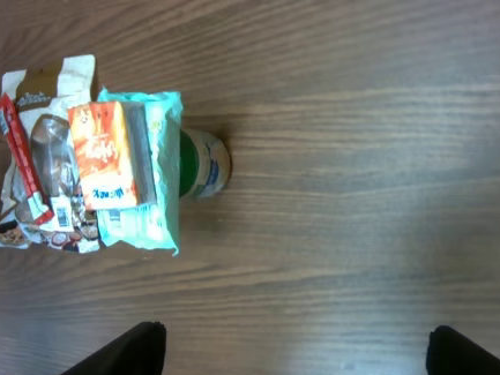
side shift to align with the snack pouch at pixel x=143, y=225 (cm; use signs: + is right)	-12.4
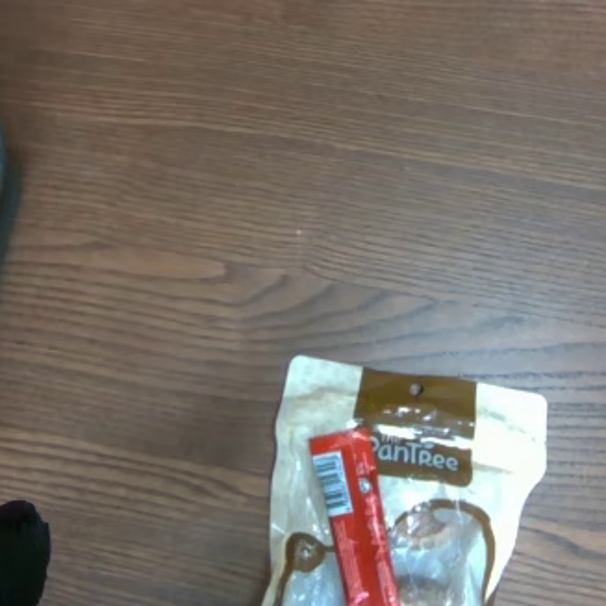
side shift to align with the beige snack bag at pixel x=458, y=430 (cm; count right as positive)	+5.9
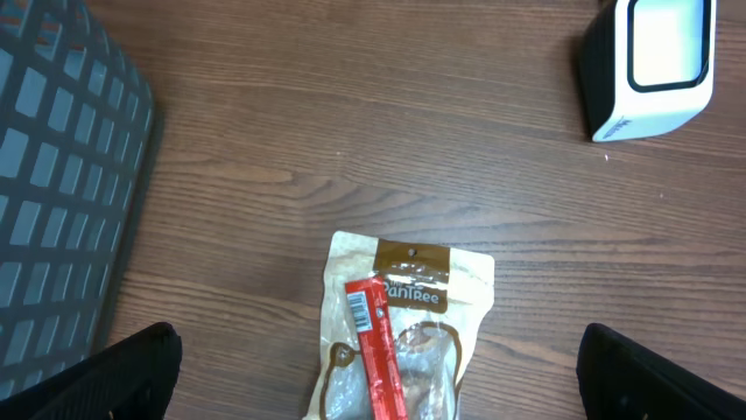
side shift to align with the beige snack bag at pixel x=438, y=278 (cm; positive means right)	+5.9
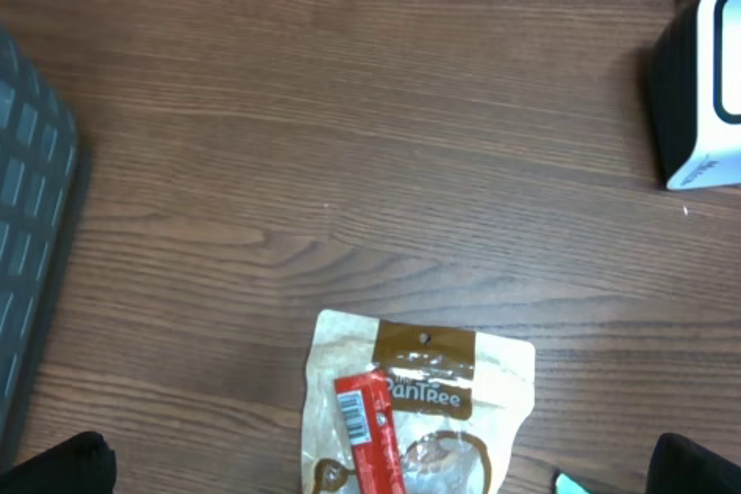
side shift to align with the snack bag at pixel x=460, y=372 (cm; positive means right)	+5.8
